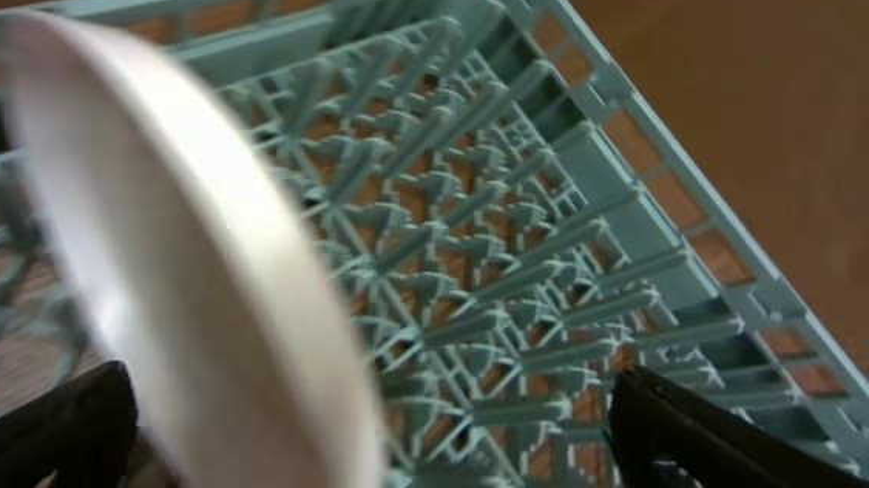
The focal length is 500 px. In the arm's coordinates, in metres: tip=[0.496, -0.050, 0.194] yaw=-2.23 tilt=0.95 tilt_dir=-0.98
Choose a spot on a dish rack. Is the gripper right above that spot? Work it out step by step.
Dish rack: at (530, 196)
Going straight down, the gripper lands at: (221, 428)
Error right in the picture: about 0.215 m
Error up in the picture: about 0.172 m
Picture right, in the arm's axes = (cos(yaw), sin(yaw)) = (cos(-2.23), sin(-2.23)) = (-0.612, -0.790)
Picture up, in the arm's axes = (-sin(yaw), cos(yaw)) = (0.790, -0.612)
Move = error right * picture right + error up * picture up = 0.215 * (-0.612, -0.790) + 0.172 * (0.790, -0.612) = (0.004, -0.275) m
Goal = tip + move = (0.496, -0.050) + (0.004, -0.275) = (0.500, -0.325) m
Length of the move = sqrt(0.004^2 + (-0.275)^2) = 0.275 m
Lined up (within 0.02 m)? 0.275 >= 0.02, so no
